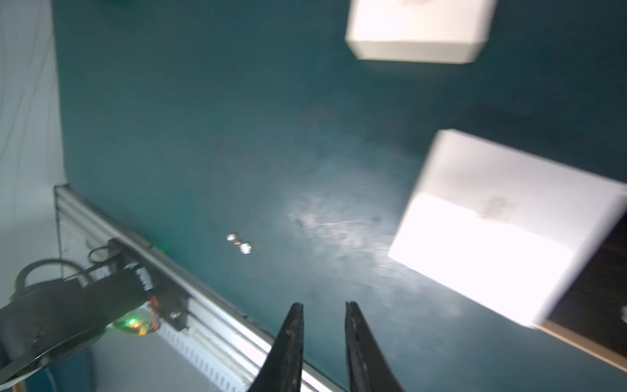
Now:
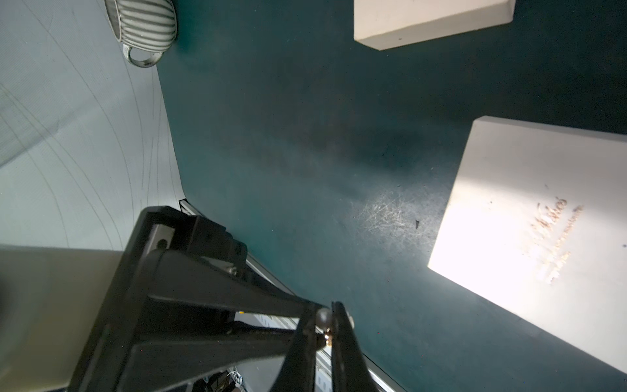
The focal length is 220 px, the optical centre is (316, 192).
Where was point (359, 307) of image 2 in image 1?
[307, 308]
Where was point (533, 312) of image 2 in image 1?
[472, 289]
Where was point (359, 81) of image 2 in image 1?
[337, 82]
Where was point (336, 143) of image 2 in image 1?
[305, 137]
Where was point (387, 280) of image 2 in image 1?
[340, 276]
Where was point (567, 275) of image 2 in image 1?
[496, 256]
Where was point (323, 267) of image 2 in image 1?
[271, 268]
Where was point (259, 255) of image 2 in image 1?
[184, 258]
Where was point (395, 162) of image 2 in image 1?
[362, 163]
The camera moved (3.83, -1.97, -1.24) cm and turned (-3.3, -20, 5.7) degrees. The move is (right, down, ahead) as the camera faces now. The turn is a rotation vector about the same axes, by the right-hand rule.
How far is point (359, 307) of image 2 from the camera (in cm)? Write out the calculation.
Same point in image 1: (307, 308)
Lens distortion: small, but non-square pixels can throw off triangulation
Depth by eye ≈ 25.2 cm
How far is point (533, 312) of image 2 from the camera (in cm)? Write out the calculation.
Same point in image 1: (472, 289)
Lens distortion: small, but non-square pixels can throw off triangulation
Depth by eye ≈ 11.7 cm
